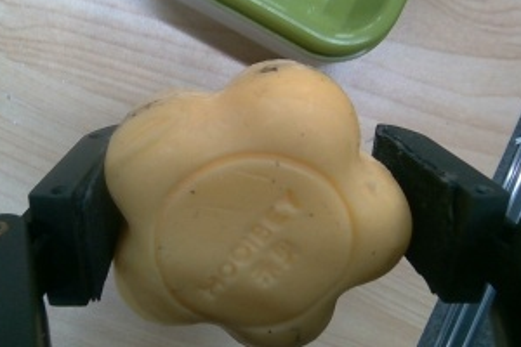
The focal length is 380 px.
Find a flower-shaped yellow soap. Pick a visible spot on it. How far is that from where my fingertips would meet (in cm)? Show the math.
Where the fingertips would meet: at (260, 160), depth: about 11.2 cm
Flower-shaped yellow soap: at (264, 210), depth: about 6.4 cm
Ahead = object depth - fingertip depth = 6.4 - 11.2 = -4.8 cm
Right of the fingertips: about -0.3 cm
Down from the fingertips: about 0.6 cm
Distance = sqrt(ahead^2 + right^2 + down^2) = sqrt((-4.8)^2 + (-0.3)^2 + 0.6^2) = 4.8 cm
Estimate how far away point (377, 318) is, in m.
0.162
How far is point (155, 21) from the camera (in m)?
0.144
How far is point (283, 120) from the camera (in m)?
0.060
